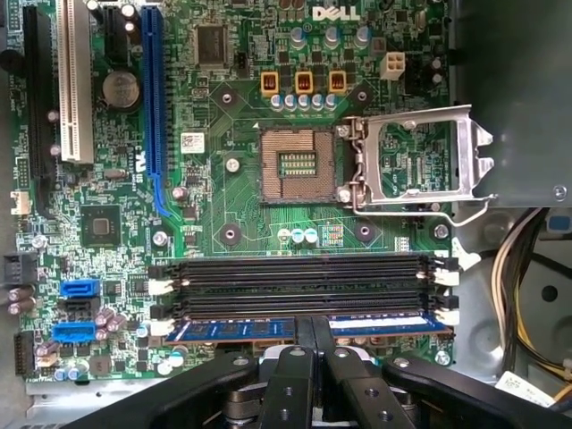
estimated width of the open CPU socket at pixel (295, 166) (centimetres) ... 4.0
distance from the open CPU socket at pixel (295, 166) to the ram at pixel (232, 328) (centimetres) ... 9.2
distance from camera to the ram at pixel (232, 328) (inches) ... 6.9
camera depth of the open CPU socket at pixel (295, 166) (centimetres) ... 19.6
